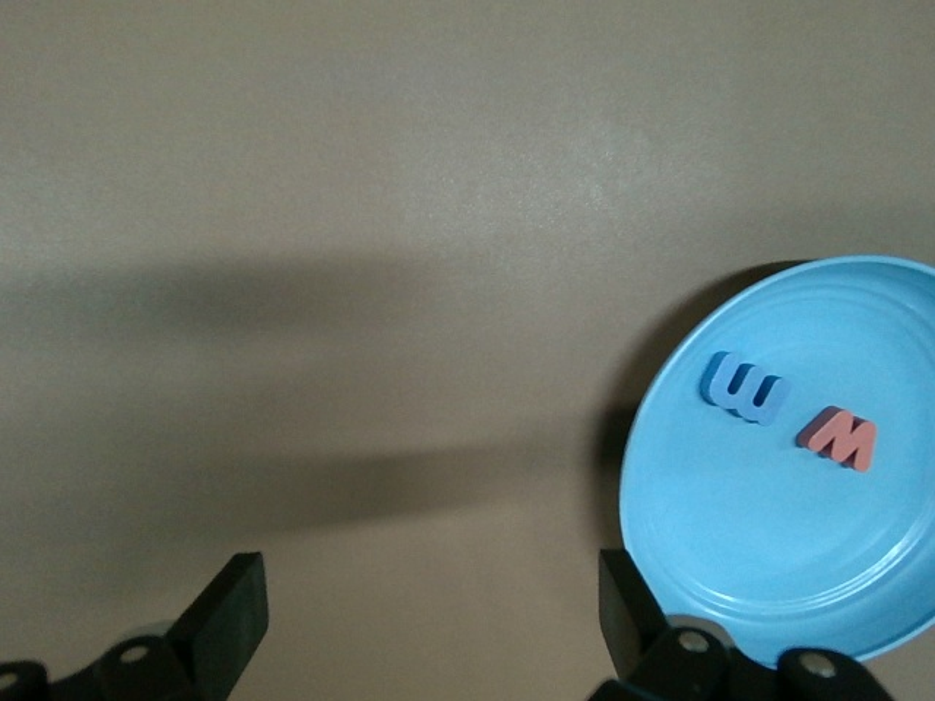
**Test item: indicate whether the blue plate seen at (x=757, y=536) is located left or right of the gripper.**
Right

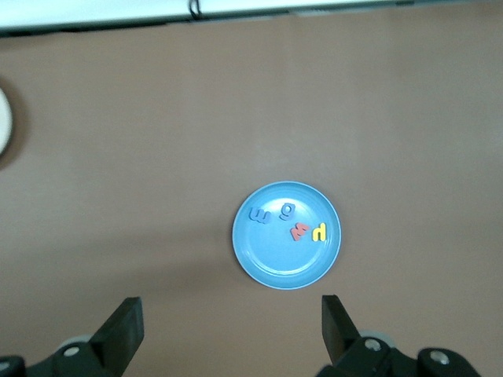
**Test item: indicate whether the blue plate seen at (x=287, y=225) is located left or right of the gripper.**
Right

